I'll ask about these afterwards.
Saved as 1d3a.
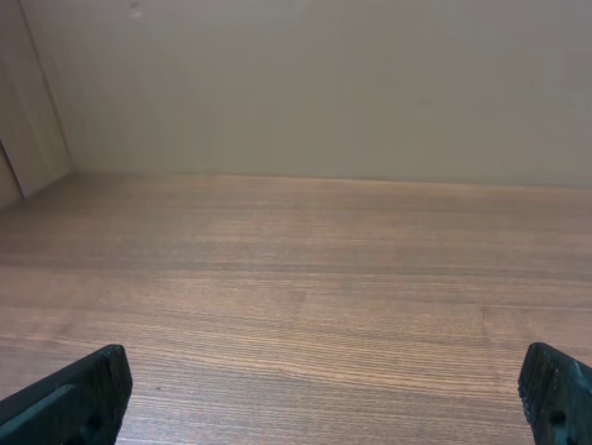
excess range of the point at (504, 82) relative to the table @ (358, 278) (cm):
11.6
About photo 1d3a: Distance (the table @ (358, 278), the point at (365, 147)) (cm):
27.3
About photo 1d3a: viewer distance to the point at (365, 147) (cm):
61.8
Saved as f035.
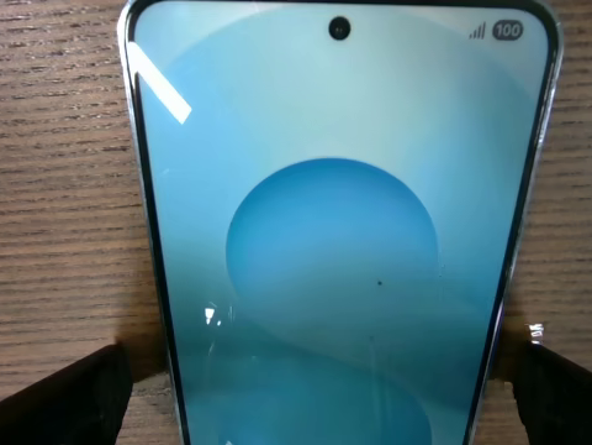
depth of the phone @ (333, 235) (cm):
8.0
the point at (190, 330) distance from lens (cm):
9.1
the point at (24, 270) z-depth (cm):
9.6
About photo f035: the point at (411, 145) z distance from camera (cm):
7.2
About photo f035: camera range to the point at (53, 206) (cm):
9.0
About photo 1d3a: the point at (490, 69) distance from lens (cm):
52.5
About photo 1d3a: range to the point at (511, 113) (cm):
54.6
